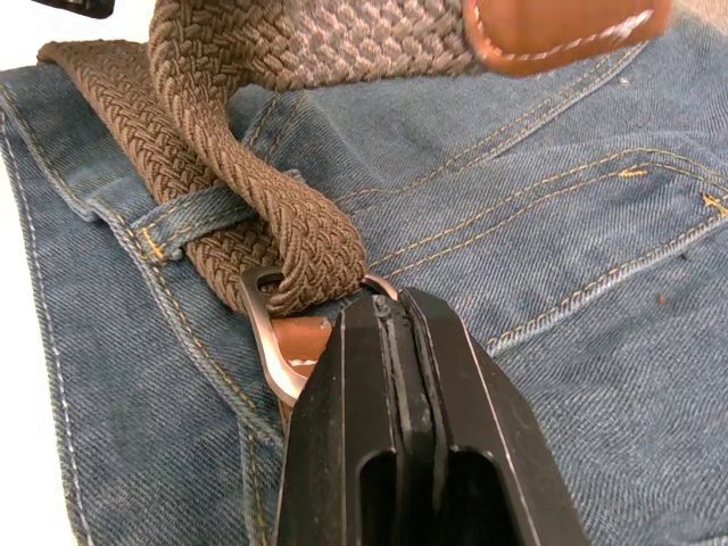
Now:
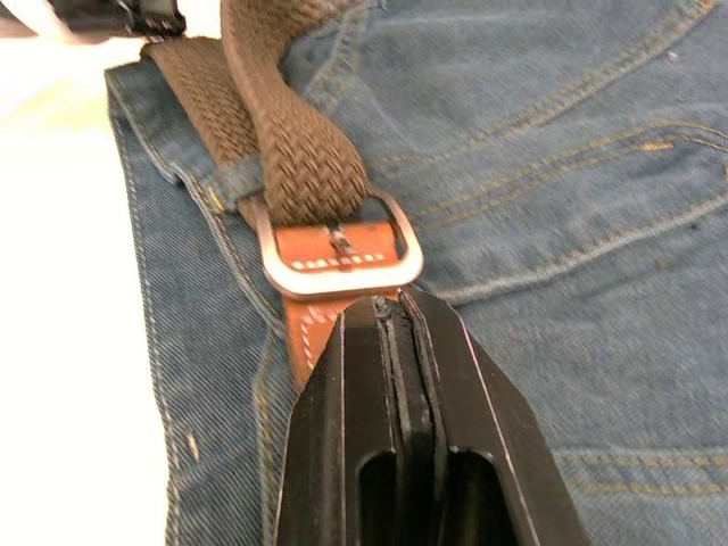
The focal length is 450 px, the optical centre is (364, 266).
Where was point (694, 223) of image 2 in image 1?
[683, 253]
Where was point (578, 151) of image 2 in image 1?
[557, 177]
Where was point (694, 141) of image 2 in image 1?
[666, 168]
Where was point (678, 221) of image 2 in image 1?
[670, 251]
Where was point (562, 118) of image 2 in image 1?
[528, 142]
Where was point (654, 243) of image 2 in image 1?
[651, 276]
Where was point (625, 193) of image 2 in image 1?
[612, 223]
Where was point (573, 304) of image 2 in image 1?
[584, 352]
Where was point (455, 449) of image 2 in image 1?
on the gripper
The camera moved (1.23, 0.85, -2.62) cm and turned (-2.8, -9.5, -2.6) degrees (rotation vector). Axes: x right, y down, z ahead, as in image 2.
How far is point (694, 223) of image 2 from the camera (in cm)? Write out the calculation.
In image 1: (683, 253)
Lens distortion: small
With the camera's turn undone = (683, 253) rotated by (2.8, 9.5, 2.6) degrees = (813, 246)
Disparity in x = 813 − 694 = 119 px
Pixels from centre = 813 − 364 = 449 px
Depth = (focal length × move right − pixels from centre × move ahead) ÷ disparity = (450 × 1.23 − 449 × (-2.62)) ÷ 119 = (553.5 − (-1176.38)) ÷ 119 = 1729.88 ÷ 119 = 14.5 cm
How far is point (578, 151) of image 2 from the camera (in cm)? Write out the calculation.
In image 1: (557, 177)
Lens distortion: small
With the camera's turn undone = (557, 177) rotated by (2.8, 9.5, 2.6) degrees = (661, 156)
Disparity in x = 661 − 578 = 83 px
Pixels from centre = 661 − 364 = 297 px
Depth = (focal length × move right − pixels from centre × move ahead) ÷ disparity = (450 × 1.23 − 297 × (-2.62)) ÷ 83 = (553.5 − (-778.14)) ÷ 83 = 1331.64 ÷ 83 = 16.0 cm
